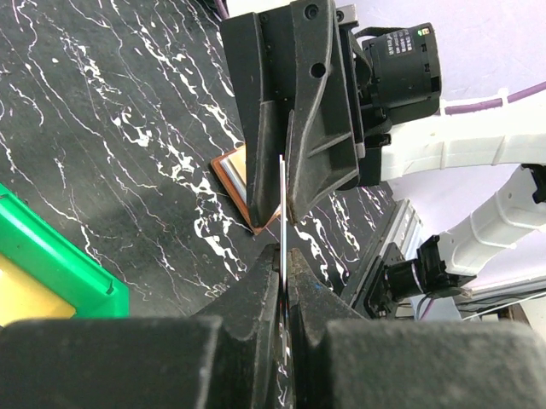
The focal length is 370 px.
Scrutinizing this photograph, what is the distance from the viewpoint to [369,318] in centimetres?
58.3

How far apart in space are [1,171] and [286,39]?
23.6 cm

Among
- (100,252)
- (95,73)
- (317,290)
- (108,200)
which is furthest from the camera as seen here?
(95,73)

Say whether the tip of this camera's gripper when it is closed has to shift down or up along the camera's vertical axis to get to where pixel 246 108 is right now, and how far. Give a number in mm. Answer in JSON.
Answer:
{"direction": "up", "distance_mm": 69}

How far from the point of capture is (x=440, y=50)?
0.704 meters

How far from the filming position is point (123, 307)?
25.7cm

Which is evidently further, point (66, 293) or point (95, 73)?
point (95, 73)

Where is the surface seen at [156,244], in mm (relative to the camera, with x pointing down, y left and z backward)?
(38, 110, -355)

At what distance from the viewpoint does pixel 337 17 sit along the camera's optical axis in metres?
0.204

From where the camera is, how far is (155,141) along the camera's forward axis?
0.401 m

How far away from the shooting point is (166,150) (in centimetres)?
40.7

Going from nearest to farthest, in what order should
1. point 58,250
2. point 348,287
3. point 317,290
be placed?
1. point 317,290
2. point 58,250
3. point 348,287

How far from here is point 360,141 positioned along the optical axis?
9.09 inches

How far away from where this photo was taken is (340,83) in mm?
199

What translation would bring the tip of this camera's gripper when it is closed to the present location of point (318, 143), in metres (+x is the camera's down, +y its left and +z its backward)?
(-0.051, -0.020, -0.042)

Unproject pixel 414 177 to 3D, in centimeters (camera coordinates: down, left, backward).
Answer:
(-6.3, -33.0, -84.7)

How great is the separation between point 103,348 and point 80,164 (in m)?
0.339

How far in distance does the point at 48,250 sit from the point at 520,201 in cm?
46.2

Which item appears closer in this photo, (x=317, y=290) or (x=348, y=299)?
(x=317, y=290)

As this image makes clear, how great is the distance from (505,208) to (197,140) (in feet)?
1.245

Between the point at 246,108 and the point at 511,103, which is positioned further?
the point at 511,103

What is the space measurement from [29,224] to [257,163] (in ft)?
0.555

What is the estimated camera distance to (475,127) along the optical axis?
0.315m

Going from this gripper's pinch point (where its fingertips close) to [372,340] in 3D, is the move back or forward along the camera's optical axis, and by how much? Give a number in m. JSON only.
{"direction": "back", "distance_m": 0.117}

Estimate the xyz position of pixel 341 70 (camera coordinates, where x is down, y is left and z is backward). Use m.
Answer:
(-0.072, -0.037, -0.198)

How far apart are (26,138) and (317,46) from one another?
255mm

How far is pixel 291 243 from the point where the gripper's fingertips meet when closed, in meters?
0.358
